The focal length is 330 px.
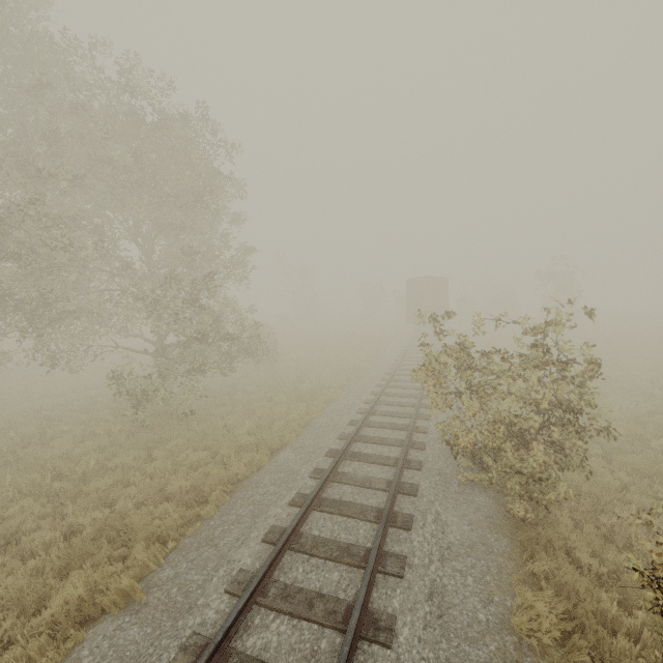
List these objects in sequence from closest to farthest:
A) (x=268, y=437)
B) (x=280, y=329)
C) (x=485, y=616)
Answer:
(x=485, y=616), (x=268, y=437), (x=280, y=329)

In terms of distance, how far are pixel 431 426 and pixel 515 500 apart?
3953 millimetres

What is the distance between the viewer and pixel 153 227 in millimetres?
14039

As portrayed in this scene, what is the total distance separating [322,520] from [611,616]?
4.60 meters

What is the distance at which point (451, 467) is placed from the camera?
8328mm

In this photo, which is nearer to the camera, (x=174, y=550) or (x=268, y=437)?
(x=174, y=550)

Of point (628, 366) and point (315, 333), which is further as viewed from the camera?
point (315, 333)

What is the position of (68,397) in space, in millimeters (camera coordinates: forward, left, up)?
(16234, 12861, -3222)

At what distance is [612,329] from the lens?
1101 inches

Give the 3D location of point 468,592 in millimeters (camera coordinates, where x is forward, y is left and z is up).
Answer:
(4980, -2062, -3914)

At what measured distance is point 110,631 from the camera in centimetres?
461

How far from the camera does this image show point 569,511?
6988 millimetres

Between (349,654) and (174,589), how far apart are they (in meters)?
2.95

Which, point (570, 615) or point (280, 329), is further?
point (280, 329)

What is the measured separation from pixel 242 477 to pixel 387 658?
5.83 meters

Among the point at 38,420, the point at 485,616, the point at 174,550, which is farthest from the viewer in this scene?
the point at 38,420

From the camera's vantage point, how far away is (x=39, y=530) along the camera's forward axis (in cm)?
686

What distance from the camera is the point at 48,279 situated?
1073 centimetres

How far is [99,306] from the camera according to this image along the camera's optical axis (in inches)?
460

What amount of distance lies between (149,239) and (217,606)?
13200 millimetres

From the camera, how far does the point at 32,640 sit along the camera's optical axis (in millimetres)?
4809
